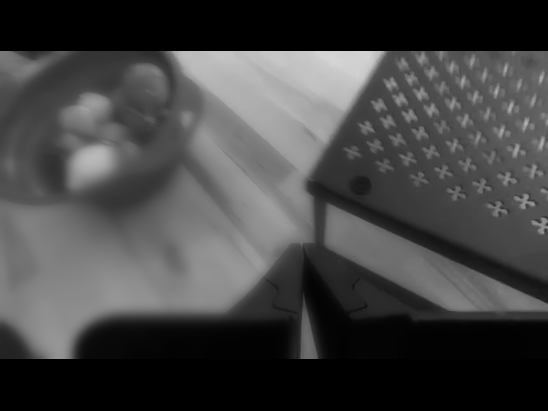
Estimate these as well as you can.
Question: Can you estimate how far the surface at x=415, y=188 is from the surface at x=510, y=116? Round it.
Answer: 6 cm

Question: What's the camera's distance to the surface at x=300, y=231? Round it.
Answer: 26 cm

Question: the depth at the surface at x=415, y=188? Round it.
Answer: 12 cm

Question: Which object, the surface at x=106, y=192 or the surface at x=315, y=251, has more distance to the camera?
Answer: The surface at x=106, y=192

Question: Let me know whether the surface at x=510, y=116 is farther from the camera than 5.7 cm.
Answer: Yes

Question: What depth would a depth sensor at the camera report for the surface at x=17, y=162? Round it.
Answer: 27 cm

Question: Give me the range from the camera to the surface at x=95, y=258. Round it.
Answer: 28 cm

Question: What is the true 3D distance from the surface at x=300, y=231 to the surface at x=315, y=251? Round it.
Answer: 17 cm

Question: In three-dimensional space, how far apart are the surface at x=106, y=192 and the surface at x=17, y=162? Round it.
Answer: 13 cm

